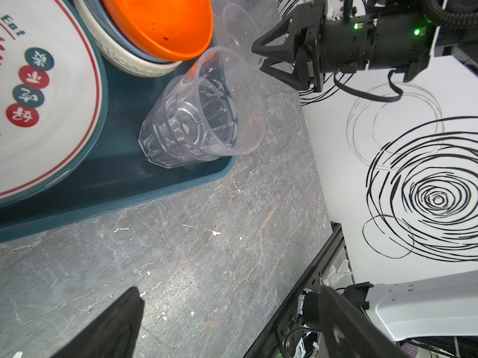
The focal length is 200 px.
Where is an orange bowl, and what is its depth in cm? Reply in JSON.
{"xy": [165, 23], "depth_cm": 22.5}
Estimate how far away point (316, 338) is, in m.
0.439
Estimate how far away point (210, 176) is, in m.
0.231
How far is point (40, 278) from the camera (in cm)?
17.9
